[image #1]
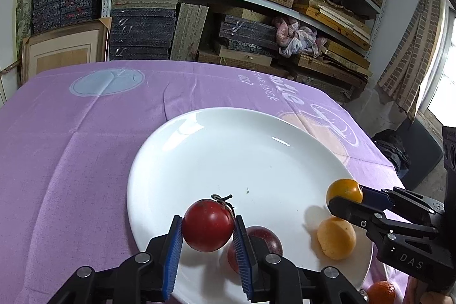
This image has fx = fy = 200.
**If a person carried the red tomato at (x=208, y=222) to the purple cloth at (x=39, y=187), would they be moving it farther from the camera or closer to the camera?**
Farther.

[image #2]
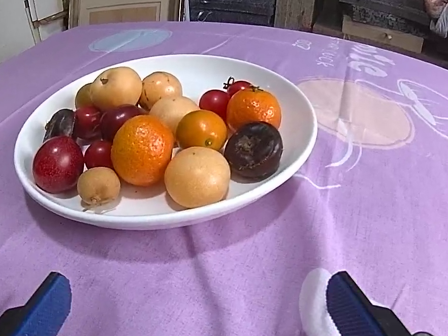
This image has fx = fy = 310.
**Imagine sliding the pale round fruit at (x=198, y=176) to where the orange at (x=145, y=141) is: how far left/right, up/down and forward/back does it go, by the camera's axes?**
0.034 m to the left / 0.023 m up / 0.007 m forward.

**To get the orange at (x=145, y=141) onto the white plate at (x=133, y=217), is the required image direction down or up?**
Down.

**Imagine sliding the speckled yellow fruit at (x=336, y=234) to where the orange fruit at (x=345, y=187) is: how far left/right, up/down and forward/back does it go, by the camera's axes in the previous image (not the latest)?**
0.008 m to the right / 0.042 m up / 0.002 m forward.

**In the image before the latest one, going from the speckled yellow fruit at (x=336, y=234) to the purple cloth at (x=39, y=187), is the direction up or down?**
Up.

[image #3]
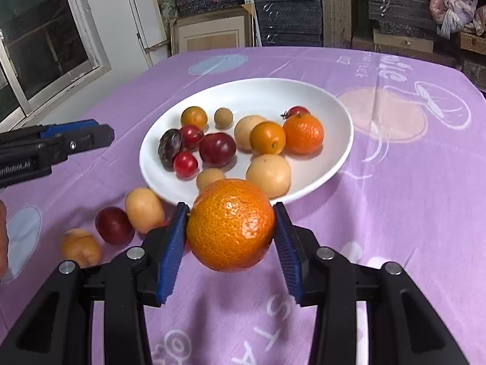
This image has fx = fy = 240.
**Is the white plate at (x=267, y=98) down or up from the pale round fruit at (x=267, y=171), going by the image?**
Up.

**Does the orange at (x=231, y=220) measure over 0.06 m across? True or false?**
False.

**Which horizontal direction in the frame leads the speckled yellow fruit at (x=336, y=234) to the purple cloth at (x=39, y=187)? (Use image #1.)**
Left.

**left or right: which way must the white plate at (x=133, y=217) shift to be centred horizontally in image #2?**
Right.

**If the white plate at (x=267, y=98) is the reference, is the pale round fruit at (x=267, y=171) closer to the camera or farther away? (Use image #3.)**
Closer.

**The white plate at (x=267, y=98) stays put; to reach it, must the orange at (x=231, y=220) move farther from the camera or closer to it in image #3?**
Farther.

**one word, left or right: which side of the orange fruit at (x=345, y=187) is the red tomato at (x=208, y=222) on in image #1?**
Left.

